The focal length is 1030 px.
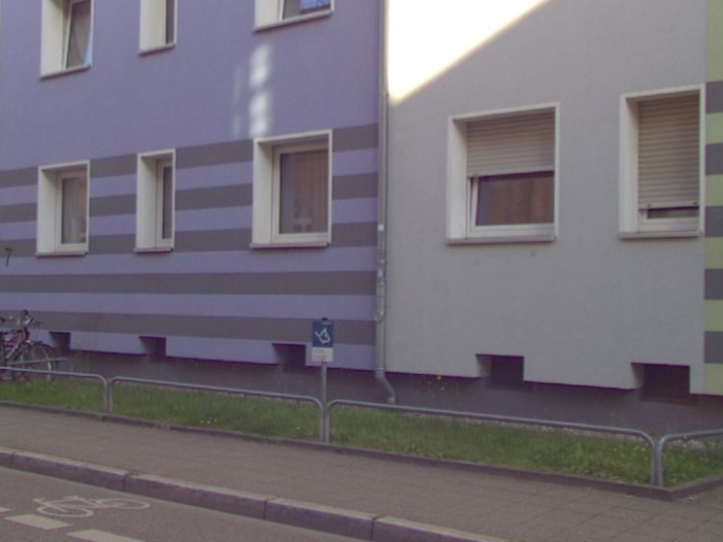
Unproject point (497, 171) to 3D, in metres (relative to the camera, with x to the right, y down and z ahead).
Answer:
(1.44, -1.05, 11.28)

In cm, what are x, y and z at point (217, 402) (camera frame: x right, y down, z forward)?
(-169, 148, 1186)

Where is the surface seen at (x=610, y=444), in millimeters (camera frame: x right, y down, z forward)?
(2097, 1441, 9011)

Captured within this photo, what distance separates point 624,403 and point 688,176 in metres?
2.20

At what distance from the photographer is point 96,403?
11867mm

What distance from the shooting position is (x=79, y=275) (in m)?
15.1

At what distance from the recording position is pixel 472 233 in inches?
451

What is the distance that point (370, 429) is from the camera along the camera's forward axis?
10020 millimetres

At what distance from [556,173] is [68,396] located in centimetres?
640

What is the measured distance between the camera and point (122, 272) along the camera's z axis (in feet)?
47.5

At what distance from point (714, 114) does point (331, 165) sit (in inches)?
191

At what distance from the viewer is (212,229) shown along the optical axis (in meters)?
13.4

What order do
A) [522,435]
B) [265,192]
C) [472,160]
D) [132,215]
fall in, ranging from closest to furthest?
1. [522,435]
2. [472,160]
3. [265,192]
4. [132,215]

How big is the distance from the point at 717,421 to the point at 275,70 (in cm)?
651

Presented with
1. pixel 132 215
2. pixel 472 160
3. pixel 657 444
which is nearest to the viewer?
pixel 657 444

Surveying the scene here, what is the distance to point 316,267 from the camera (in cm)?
1233

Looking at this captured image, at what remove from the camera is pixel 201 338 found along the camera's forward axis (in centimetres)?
1347

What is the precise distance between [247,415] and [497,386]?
8.95 ft

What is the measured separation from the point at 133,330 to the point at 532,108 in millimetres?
6591

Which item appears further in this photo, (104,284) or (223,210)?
(104,284)

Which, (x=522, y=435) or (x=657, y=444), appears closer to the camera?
(x=657, y=444)

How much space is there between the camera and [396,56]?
11.7 m

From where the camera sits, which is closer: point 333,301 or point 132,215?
point 333,301
